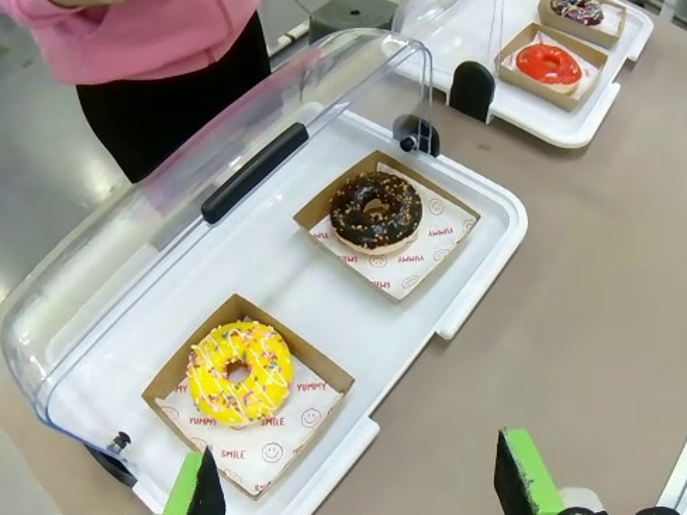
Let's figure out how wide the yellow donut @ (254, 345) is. Around 9.1 cm across.
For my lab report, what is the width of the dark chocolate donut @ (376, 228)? Best guess: 9.1 cm.
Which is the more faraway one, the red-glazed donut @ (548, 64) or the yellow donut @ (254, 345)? It's the red-glazed donut.
